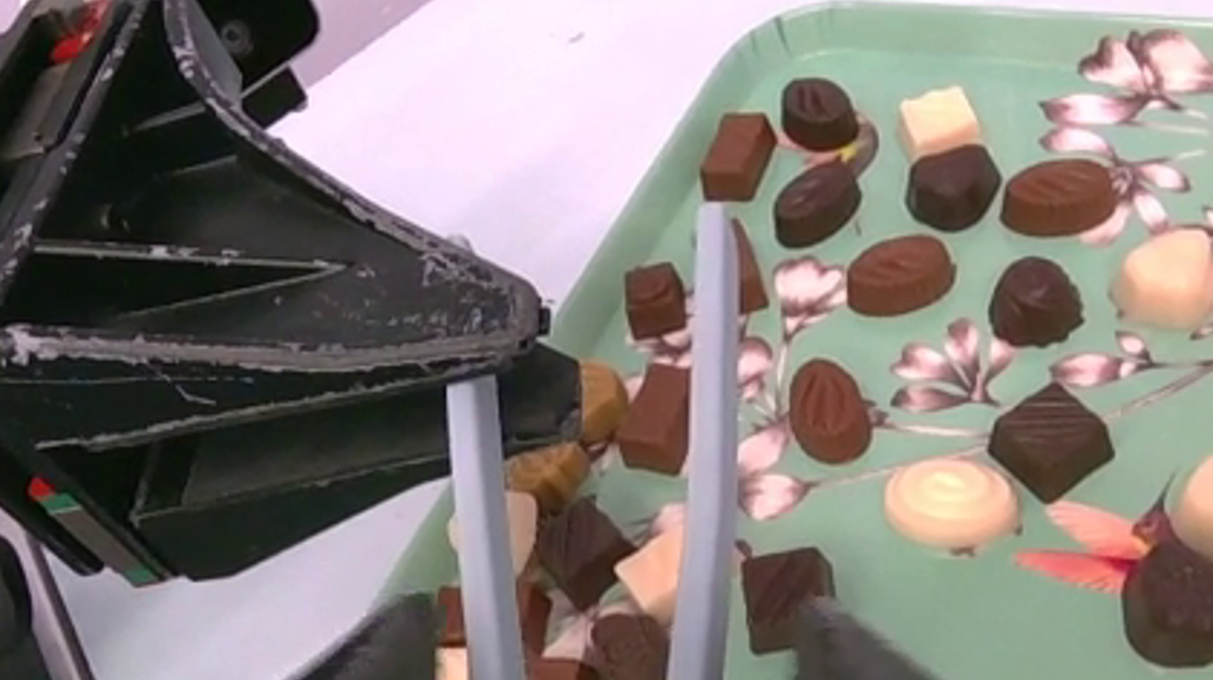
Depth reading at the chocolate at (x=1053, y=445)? around 0.321 meters
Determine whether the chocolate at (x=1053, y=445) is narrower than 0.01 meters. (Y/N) N
